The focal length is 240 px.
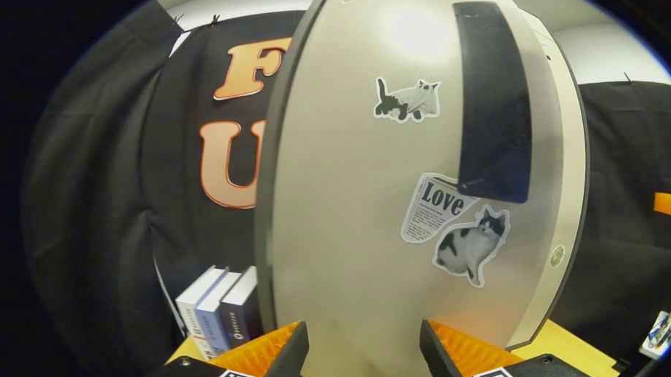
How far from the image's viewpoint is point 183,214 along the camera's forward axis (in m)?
0.675

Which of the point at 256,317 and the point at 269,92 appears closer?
the point at 256,317

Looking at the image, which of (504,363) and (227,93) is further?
(227,93)

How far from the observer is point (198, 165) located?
66.9 cm

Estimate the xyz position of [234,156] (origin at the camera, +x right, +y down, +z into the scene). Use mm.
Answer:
(-310, -116, 659)

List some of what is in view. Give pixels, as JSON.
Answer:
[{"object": "black handle", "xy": [493, 102]}]

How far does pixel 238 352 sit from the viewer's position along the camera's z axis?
0.275 ft

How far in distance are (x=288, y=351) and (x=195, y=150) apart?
0.768 m

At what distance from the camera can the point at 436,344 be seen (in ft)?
0.297

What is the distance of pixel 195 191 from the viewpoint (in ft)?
2.210

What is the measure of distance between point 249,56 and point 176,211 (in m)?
0.658

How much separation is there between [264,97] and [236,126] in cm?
12.9

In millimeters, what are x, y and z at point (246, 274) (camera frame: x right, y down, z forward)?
(-169, 172, 375)

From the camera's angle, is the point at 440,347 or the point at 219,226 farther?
the point at 219,226

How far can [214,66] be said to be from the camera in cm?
67.3

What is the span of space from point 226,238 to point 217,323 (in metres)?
0.455

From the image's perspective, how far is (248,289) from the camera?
32.2 cm

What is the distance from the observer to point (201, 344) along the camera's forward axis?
26.0 cm
